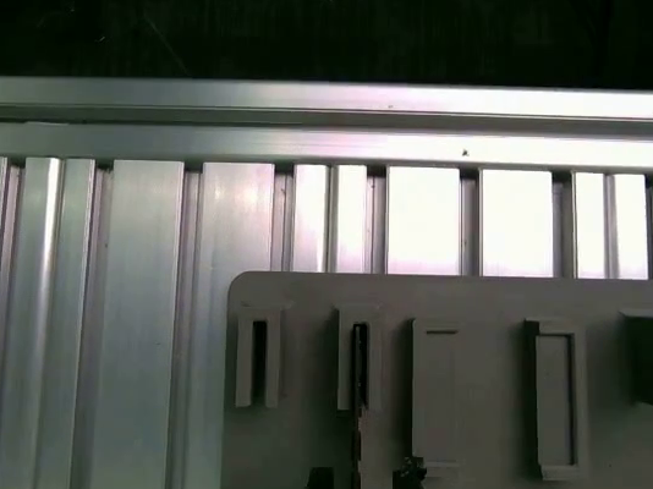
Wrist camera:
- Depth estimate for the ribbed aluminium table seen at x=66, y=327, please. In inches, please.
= 7.7
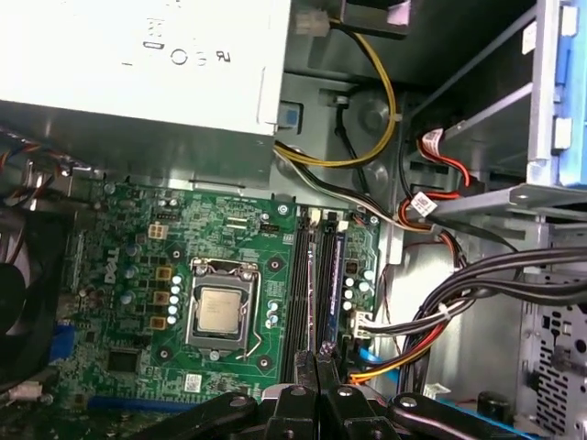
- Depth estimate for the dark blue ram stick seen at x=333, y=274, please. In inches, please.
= 10.7
